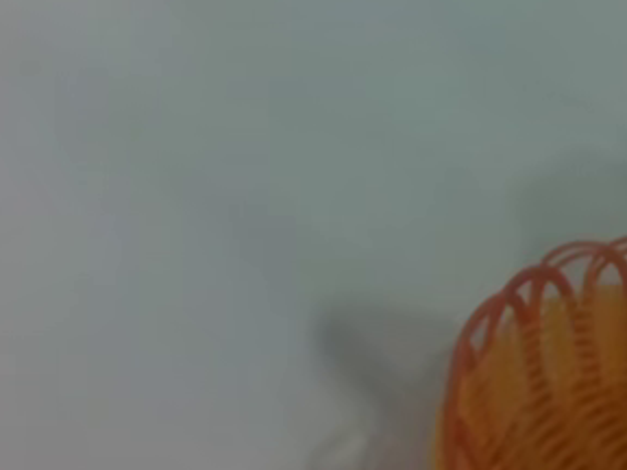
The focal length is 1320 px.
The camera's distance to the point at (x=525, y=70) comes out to 22.9 inches.
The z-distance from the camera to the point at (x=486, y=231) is 17.9 inches.
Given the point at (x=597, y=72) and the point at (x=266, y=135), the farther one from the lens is the point at (x=597, y=72).
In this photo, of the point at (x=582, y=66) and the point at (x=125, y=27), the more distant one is the point at (x=582, y=66).
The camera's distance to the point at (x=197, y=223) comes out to 15.7 inches.
